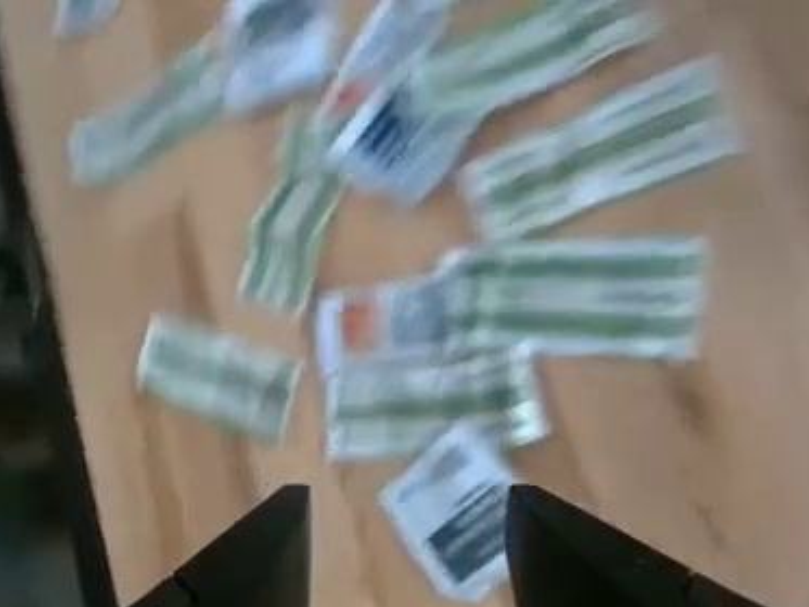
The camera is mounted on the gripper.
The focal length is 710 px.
If the left and right halves of the photo were swapped, would the green-and-white strip at 230,380 end up in the right half?
Yes
If the two objects switched spots, which would shift left in the camera's view, the green-and-white strip at 230,380 or the green strip at 688,115?
The green strip
If a grasp were aimed at the exact centre of this view, on which side of the gripper would the green strip at 688,115 be, left or right?
Right
